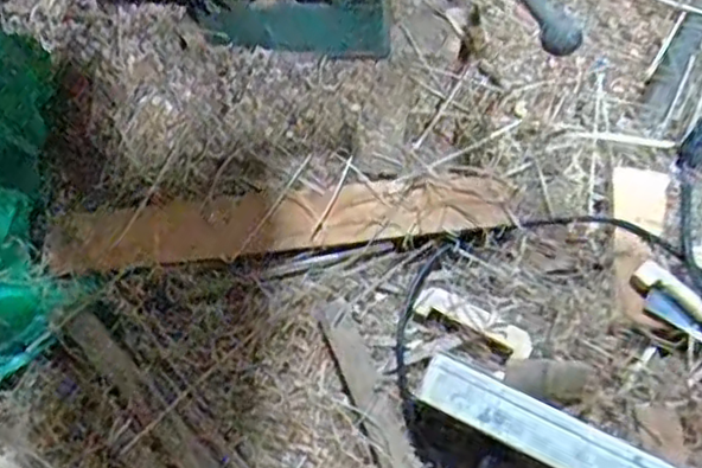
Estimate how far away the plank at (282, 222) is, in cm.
66.1
